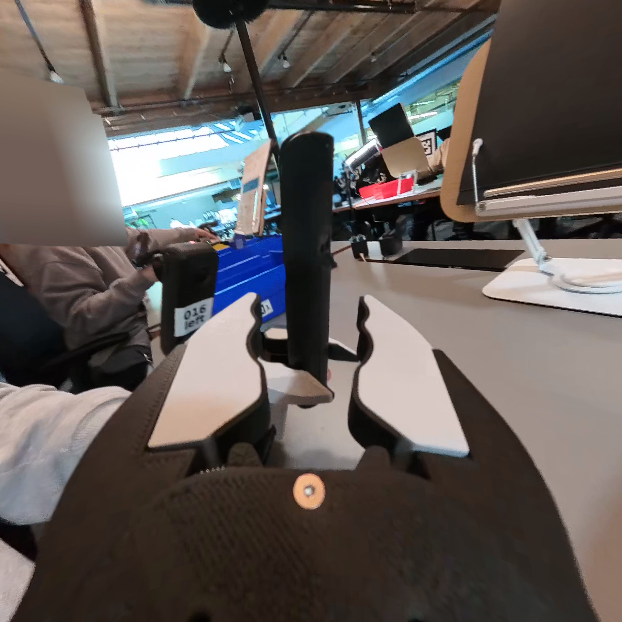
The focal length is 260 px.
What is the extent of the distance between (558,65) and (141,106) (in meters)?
6.357

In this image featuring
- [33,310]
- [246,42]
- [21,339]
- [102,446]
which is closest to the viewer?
[102,446]

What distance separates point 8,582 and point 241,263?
0.601m

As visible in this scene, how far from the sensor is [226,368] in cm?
8.3

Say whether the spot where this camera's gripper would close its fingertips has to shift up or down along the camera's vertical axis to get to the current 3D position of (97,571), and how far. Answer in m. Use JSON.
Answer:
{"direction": "down", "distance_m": 0.047}

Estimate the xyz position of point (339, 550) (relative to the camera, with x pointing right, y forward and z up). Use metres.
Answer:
(0.005, 0.043, -0.040)

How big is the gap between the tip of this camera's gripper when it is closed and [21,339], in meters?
1.206

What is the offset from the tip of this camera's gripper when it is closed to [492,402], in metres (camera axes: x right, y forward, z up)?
(0.171, 0.099, -0.093)

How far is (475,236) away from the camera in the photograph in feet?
6.177

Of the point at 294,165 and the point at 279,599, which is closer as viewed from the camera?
the point at 279,599

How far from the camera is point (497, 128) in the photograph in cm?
33.5

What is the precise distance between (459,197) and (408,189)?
1980 mm

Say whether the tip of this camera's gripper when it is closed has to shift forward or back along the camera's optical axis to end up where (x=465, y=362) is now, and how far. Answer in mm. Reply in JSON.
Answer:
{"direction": "forward", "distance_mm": 153}

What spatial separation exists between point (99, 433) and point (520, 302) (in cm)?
46.6

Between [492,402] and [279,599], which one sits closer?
[279,599]

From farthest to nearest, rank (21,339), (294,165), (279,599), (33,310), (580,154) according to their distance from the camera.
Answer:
(33,310) > (21,339) > (580,154) > (294,165) > (279,599)

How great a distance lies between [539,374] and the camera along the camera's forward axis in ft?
0.844

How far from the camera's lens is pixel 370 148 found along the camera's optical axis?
2.103 metres

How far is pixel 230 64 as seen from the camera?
15.052ft

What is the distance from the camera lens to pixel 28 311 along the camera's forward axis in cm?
97.0

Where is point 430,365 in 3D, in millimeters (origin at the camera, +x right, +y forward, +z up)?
(39, 86, -18)

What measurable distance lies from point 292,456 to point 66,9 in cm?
505.0

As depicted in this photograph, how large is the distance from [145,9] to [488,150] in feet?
16.057

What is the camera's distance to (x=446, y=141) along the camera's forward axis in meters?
2.122

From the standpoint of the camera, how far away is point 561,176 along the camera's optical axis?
28.4 centimetres

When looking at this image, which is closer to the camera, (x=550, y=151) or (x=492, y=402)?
(x=492, y=402)

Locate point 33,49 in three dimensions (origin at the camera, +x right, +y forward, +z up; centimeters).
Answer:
(-340.4, 319.8, 320.2)
